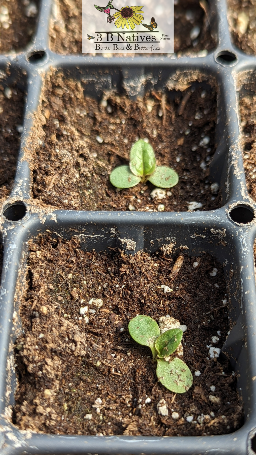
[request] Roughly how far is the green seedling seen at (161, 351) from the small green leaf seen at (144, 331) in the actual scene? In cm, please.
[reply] 0.6 cm
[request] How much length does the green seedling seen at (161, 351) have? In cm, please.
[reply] 2.0 cm
